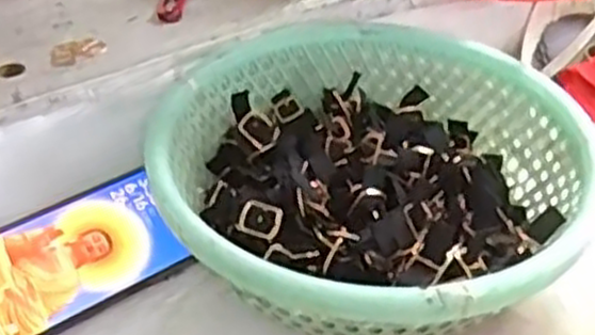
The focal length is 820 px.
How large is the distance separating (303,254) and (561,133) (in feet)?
0.628

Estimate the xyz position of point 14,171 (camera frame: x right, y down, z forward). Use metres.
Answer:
(-0.194, 0.003, 0.561)

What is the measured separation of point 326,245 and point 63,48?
266mm

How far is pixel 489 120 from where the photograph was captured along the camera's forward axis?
590 mm

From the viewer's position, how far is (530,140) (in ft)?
1.831

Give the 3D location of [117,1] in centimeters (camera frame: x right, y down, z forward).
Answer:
(-15.0, -13.8, 67.7)

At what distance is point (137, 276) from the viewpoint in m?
0.530

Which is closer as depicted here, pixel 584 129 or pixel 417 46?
pixel 584 129

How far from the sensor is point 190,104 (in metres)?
0.550

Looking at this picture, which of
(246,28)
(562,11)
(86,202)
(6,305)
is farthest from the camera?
(562,11)

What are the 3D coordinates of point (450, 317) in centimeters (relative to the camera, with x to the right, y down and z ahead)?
(7.3, 7.1, 39.9)

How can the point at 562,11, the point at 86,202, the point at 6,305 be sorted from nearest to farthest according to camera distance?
1. the point at 6,305
2. the point at 86,202
3. the point at 562,11

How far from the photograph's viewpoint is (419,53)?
0.615m

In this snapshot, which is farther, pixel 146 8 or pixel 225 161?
pixel 146 8

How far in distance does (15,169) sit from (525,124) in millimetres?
349

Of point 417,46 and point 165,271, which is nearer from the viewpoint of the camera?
point 165,271

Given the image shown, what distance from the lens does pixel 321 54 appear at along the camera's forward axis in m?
0.620

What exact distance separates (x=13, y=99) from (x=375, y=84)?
26.5cm

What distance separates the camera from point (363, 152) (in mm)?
544

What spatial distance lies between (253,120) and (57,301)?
171 millimetres

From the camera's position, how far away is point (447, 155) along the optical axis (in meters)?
0.504

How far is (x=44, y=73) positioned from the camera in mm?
569

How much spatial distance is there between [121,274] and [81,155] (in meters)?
0.099
